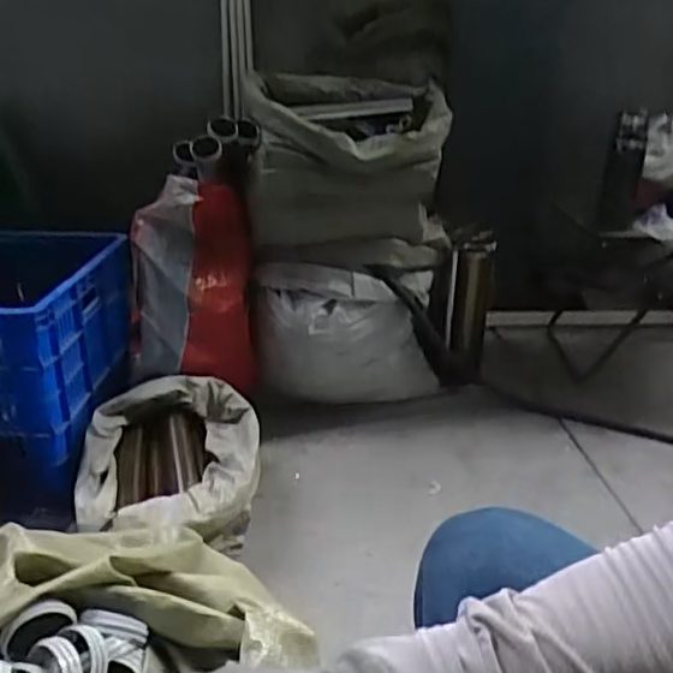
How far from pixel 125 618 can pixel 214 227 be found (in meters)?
1.02

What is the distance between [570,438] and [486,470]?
20.0cm

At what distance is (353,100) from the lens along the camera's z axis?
155.5cm

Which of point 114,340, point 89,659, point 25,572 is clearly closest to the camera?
point 89,659

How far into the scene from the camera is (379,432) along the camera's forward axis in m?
1.49

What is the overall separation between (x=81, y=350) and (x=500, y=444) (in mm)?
874

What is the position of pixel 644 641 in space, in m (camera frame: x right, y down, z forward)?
(0.151, 0.149, 0.346)

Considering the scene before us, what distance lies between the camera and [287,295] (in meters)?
1.47

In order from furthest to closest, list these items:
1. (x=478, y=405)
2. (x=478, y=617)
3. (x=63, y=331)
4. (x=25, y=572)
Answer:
1. (x=478, y=405)
2. (x=63, y=331)
3. (x=25, y=572)
4. (x=478, y=617)

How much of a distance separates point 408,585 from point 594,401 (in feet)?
2.15

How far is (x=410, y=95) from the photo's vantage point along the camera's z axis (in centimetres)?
156.5

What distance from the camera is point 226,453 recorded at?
1.29m

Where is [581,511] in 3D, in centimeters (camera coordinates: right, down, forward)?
(46.7, 33.4, 134.9)

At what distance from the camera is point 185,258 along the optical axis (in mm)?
1514

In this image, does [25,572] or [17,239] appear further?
[17,239]

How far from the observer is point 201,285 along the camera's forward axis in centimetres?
151.2

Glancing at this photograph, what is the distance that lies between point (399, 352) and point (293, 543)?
469 millimetres

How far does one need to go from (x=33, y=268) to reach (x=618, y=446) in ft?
4.33

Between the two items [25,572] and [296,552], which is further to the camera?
[296,552]

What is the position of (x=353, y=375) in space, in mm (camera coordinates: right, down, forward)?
(37, 83, 1501)

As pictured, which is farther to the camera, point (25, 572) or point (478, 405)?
point (478, 405)

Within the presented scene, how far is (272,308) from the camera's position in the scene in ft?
4.85

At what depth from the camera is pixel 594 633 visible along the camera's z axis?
35.6 centimetres
